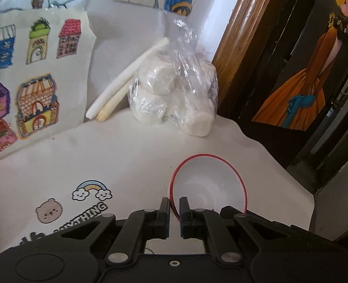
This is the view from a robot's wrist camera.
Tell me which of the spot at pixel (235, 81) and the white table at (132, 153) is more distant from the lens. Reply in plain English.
Between the spot at pixel (235, 81) and the white table at (132, 153), the more distant from the lens is the spot at pixel (235, 81).
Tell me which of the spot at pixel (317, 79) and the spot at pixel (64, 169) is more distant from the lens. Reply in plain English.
Between the spot at pixel (317, 79) and the spot at pixel (64, 169), the more distant from the lens is the spot at pixel (317, 79).
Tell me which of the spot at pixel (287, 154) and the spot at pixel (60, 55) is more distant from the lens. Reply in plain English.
Between the spot at pixel (287, 154) and the spot at pixel (60, 55), the more distant from the lens is the spot at pixel (287, 154).
